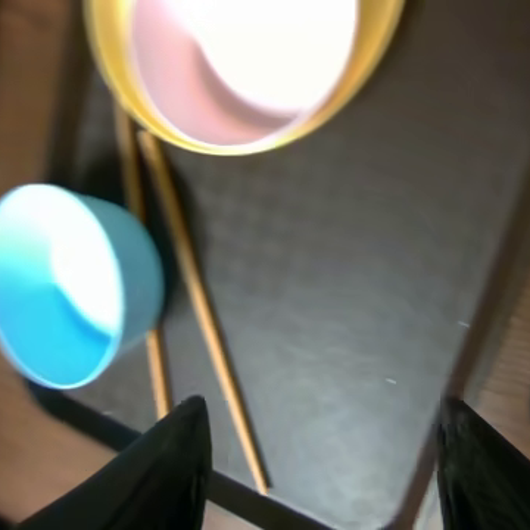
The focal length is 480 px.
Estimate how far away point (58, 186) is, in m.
0.326
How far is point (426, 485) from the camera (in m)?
0.272
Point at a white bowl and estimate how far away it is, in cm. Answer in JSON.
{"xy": [249, 53], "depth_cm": 27.0}
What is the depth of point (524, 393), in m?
0.250
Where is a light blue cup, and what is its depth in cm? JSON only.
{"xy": [58, 287], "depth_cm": 33.5}
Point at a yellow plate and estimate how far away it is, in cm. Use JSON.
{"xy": [117, 74], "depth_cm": 28.3}
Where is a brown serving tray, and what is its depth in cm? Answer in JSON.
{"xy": [411, 252], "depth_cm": 26.0}
